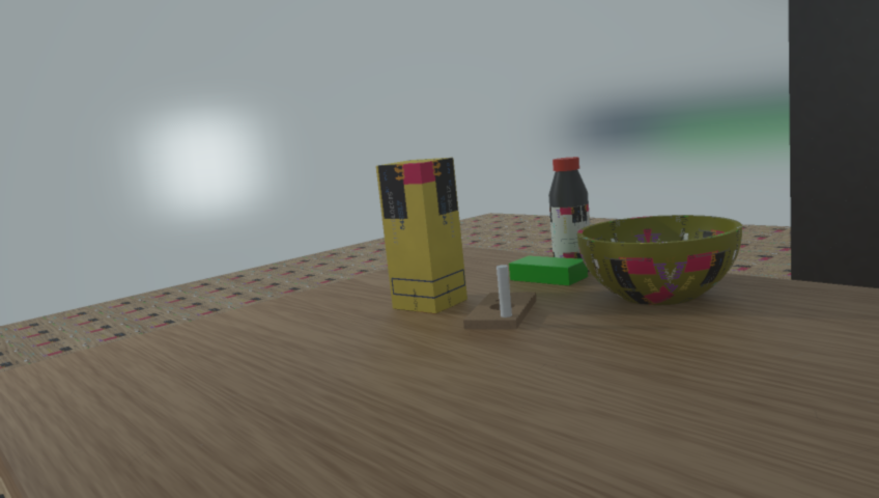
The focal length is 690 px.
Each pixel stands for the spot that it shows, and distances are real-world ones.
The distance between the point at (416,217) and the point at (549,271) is 17.1 cm.
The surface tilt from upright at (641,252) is 4°.
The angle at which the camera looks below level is 10°.
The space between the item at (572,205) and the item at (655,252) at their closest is 5.4 cm.
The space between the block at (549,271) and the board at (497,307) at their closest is 6.0 cm.
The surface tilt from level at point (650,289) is 49°.
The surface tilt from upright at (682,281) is 33°.
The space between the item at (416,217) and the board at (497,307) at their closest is 2.6 cm.
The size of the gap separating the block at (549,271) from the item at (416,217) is 8.4 cm.
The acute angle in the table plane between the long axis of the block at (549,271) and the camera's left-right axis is 42°.
